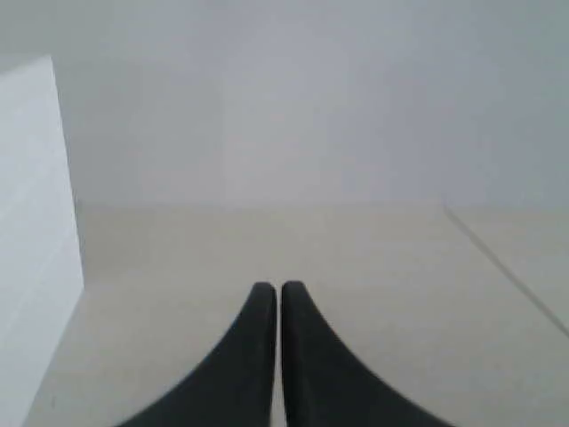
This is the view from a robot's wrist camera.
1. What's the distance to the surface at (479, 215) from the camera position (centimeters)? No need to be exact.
I'd estimate 67cm.
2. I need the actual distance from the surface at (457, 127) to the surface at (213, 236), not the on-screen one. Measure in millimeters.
That's roughly 369mm.
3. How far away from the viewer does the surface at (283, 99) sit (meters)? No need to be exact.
Its depth is about 0.59m.
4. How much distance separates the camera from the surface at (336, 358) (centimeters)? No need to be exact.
I'd say 8cm.
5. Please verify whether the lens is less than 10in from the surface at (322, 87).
no
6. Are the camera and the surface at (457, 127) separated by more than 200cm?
no
